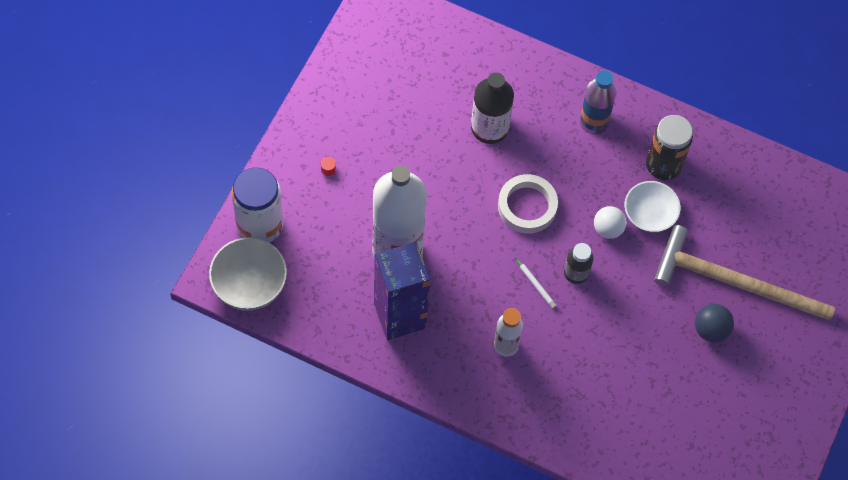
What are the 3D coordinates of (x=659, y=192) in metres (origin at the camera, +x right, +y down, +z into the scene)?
(0.420, -0.085, 3.243)

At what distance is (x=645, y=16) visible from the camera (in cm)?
449.2

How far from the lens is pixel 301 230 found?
3.203 m

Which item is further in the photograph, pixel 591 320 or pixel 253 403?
pixel 253 403

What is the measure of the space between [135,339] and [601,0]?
1421 mm

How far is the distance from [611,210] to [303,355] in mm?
592

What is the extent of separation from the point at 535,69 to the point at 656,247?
411 mm

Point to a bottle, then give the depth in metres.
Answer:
(508, 332), 3.026 metres

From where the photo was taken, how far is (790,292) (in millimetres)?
3156

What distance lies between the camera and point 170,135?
431.8 cm

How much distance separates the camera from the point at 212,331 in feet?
13.508

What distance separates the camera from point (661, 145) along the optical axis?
3.160 meters

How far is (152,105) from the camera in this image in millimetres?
4350

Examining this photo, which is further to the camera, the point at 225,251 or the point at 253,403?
the point at 253,403

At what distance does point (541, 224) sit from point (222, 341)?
115.6 cm

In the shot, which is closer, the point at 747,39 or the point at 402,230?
the point at 402,230

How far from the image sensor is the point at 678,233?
3193 millimetres

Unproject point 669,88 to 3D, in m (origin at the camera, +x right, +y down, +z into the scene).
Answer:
(0.595, -0.367, 4.410)
